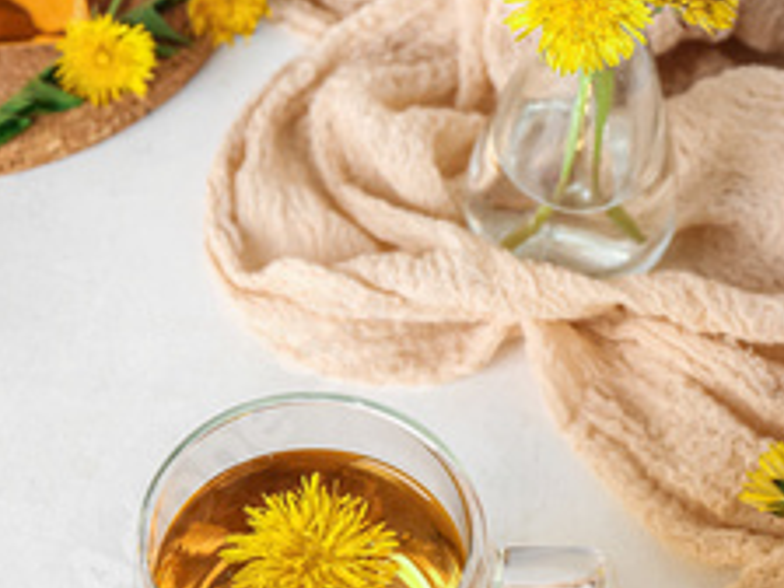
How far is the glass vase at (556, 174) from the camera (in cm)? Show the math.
Opposite edges: (639, 46), (638, 271)
True size ≈ 9.0 cm
Size in the image = √((639 − 638)² + (271 − 46)²) = 225 px
Focal length ≈ 1780 px
Distance from the camera = focal length × true size / size in the image = 1780 × 9.0 / 225 = 71.2 cm
